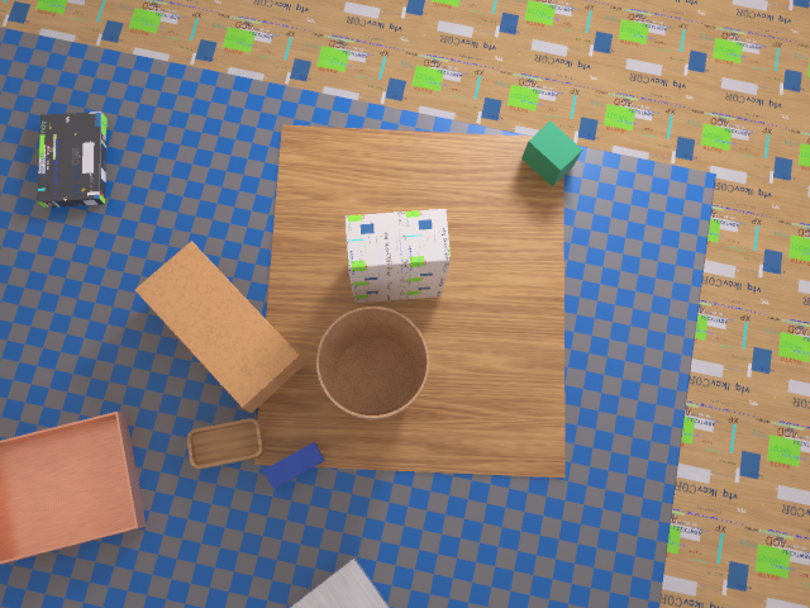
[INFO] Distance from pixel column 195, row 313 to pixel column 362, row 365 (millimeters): 206 millimeters
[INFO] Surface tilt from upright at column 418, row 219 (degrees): 90°
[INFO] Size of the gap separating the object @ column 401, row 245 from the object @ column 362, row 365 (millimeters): 30 millimeters
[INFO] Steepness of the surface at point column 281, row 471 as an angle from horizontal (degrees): 0°
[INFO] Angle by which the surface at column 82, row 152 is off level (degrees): 0°
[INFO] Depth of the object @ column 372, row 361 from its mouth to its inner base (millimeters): 101 millimeters
